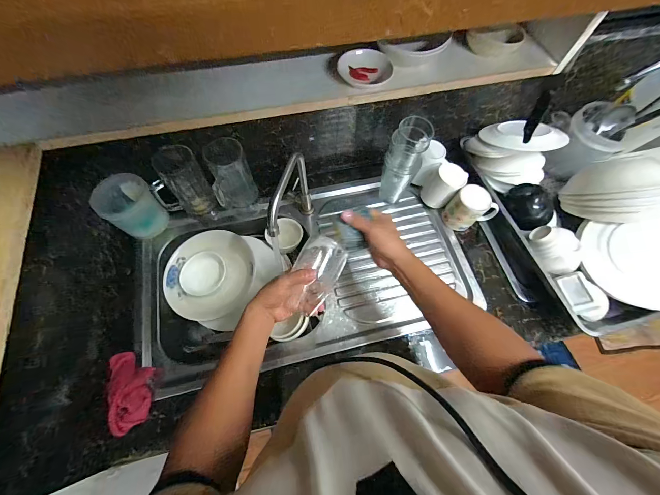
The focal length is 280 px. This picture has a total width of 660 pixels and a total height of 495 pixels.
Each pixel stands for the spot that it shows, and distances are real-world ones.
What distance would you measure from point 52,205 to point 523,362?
833 mm

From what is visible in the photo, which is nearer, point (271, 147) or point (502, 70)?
point (502, 70)

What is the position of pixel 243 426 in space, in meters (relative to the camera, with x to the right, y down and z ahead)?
(-0.119, 0.245, 0.388)

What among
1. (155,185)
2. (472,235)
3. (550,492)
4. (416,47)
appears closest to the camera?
(550,492)

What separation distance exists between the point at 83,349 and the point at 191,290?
219 mm

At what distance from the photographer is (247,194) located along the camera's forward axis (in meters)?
0.706

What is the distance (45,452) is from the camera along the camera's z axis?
40.5cm

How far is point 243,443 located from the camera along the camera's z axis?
38.5cm

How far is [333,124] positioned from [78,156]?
553 mm

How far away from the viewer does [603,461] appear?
18.5cm

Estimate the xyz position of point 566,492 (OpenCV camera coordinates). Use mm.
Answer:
(142, 147, 170)

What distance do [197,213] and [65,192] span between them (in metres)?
0.244

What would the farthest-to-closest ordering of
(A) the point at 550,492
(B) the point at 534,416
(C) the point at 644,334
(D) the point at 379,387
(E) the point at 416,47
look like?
(C) the point at 644,334 > (E) the point at 416,47 > (D) the point at 379,387 > (B) the point at 534,416 > (A) the point at 550,492

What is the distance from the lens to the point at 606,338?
1.457 m

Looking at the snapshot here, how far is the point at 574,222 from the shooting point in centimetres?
71.0

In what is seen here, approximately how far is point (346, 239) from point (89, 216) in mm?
554

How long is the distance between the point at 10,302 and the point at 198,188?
41.1 cm

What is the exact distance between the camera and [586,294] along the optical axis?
0.601 m

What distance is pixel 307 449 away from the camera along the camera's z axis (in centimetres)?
25.1

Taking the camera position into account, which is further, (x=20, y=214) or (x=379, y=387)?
(x=20, y=214)

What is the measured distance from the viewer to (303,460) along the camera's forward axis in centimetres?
24.0

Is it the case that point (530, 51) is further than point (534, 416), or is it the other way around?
point (530, 51)

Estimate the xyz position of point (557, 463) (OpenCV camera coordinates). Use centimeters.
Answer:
(15.0, 14.2, 18.7)
